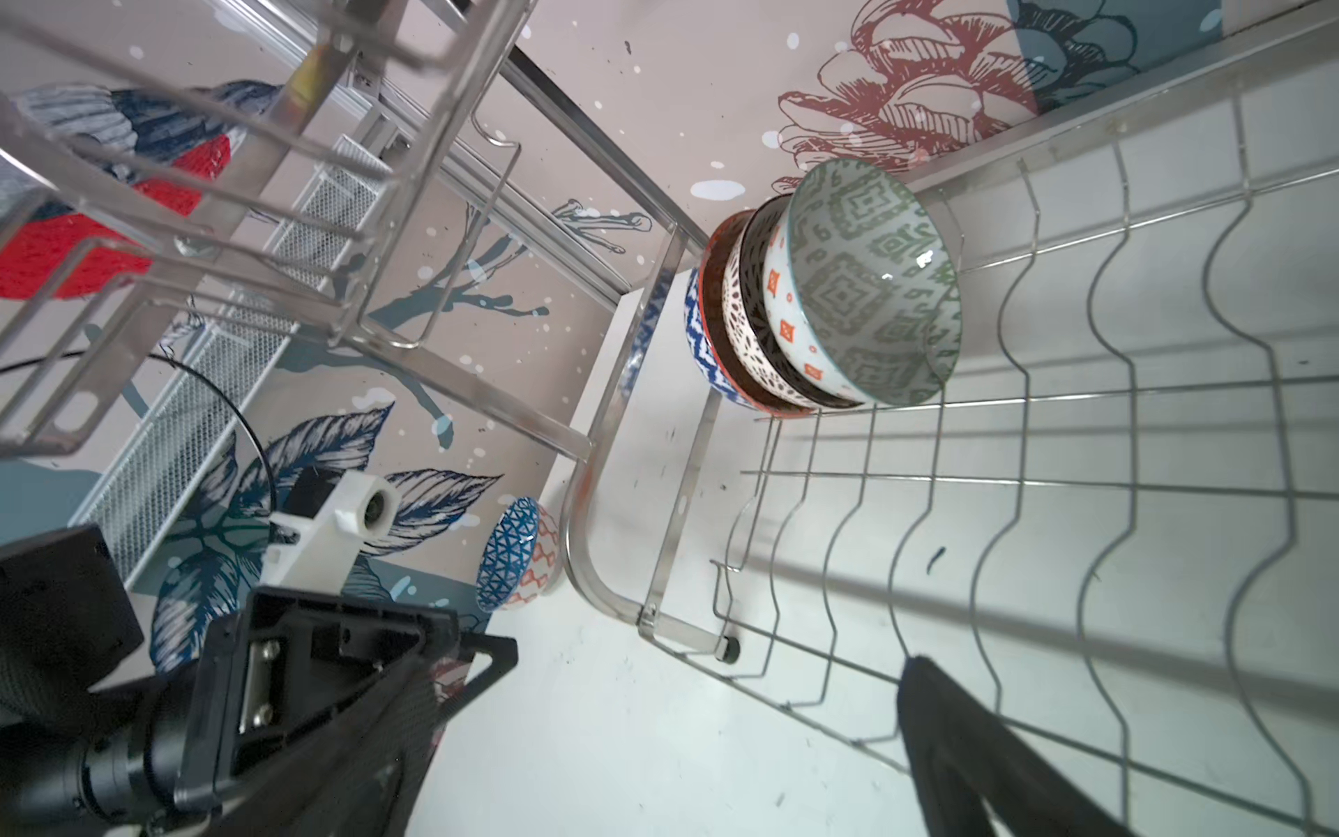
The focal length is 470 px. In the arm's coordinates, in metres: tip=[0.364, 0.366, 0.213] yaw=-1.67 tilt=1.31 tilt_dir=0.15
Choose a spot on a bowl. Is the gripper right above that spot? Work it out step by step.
Bowl: at (862, 306)
Spot straight below the gripper: (981, 779)
Offset right in the image ≈ 0.045 m, after correcting for the viewing angle (in raw pixels, the point is left of the landing spot)
Offset up in the image ≈ 0.204 m
Image right, in the arm's axes = (cos(yaw), sin(yaw)) = (cos(-1.67), sin(-1.67)) = (-0.099, -0.995)
Image up, in the arm's axes = (-sin(yaw), cos(yaw)) = (0.995, -0.099)
Move = offset right × image right + offset up × image up = 0.045 × (-0.099, -0.995) + 0.204 × (0.995, -0.099) = (0.199, -0.065) m
Target = tip + move = (0.364, 0.366) + (0.199, -0.065) = (0.563, 0.301) m
Distance to move = √(0.199² + (-0.065)²) = 0.209 m
Lined up (within 0.02 m)? 0.209 ≥ 0.02, so no
